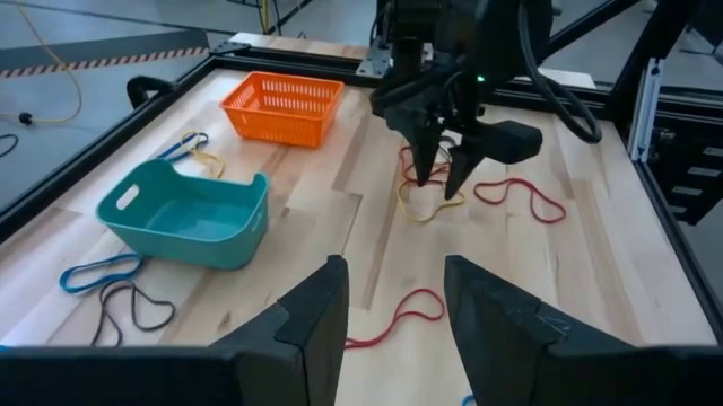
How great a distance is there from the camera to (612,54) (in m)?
2.633

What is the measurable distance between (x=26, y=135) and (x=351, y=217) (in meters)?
2.381

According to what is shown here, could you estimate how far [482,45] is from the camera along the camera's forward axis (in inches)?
10.71

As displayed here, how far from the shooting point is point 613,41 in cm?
282.2

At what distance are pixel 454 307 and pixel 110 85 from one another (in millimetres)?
2953

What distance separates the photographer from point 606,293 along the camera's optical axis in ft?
1.205

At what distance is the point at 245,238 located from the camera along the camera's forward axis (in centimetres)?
35.1

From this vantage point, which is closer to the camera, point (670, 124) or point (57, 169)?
point (57, 169)

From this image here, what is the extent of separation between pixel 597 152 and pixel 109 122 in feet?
7.815

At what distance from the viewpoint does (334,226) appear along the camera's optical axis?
1.390 feet

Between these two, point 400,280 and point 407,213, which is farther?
point 407,213

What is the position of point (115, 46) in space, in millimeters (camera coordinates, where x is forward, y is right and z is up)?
(2803, -1928, 1239)

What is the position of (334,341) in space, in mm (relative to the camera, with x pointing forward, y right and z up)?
(83, -7, -31)

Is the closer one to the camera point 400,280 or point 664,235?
point 400,280

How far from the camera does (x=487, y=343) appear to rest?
0.255ft

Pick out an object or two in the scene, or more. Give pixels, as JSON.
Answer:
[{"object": "yellow band", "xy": [425, 205]}]

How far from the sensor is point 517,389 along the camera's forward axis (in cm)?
6.6

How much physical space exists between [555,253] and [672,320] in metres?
0.117
